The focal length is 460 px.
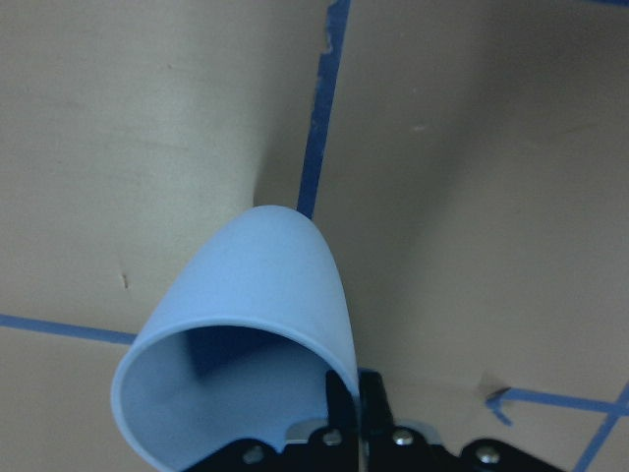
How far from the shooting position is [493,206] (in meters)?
0.254

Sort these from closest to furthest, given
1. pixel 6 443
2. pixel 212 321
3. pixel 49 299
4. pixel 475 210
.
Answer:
pixel 212 321 → pixel 475 210 → pixel 49 299 → pixel 6 443

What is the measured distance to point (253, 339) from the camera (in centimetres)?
21.6

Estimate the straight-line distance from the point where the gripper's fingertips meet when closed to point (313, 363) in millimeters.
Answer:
36

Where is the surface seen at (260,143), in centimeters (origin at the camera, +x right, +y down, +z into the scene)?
(-3.0, -5.0, 24.1)

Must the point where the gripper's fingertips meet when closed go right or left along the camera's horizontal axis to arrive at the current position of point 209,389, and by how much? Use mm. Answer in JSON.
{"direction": "left", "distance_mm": 56}

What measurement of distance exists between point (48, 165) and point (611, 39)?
0.294m

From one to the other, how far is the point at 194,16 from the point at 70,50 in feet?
0.213

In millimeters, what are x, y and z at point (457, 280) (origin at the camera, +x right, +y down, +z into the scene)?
(85, 26, 275)

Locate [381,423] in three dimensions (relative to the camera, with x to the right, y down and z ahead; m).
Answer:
(0.017, 0.050, 0.123)

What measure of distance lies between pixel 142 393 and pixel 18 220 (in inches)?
6.65

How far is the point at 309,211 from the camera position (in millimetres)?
258

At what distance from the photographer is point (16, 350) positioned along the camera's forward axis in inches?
12.04

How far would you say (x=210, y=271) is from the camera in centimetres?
15.0

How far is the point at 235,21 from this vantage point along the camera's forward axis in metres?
0.216

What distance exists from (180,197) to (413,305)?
0.504 ft

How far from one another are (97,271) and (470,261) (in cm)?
22.5

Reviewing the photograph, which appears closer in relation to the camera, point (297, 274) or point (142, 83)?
point (297, 274)

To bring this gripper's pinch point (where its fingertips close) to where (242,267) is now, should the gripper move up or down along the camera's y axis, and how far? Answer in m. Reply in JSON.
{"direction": "up", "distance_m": 0.047}

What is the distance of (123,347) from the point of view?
0.994ft

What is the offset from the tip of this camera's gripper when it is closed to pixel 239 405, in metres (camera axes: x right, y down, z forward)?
(-0.044, 0.010, 0.023)

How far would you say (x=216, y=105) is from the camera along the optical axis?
23.3 cm

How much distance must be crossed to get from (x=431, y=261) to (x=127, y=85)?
0.628 ft

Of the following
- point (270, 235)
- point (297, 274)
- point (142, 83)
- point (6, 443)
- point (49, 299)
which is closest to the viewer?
point (297, 274)

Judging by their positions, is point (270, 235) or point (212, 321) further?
point (270, 235)

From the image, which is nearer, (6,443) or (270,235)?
(270,235)

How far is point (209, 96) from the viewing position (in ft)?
0.760
